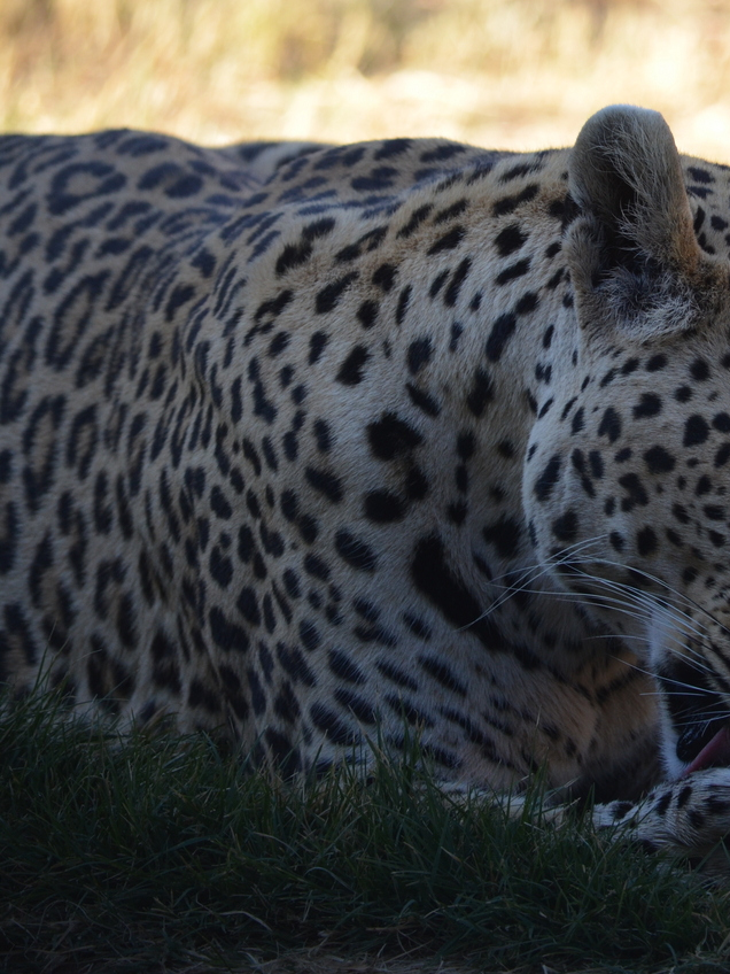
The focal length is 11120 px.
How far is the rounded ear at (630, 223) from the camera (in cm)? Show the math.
Edges: (604, 107), (655, 341)
Real size ≈ 11.7 cm
Apparent size = sqrt((655 - 604)^2 + (341 - 107)^2) = 239 px
Distance = focal length * real size / apparent size = 11120 * 11.7 / 239 = 544.4 cm
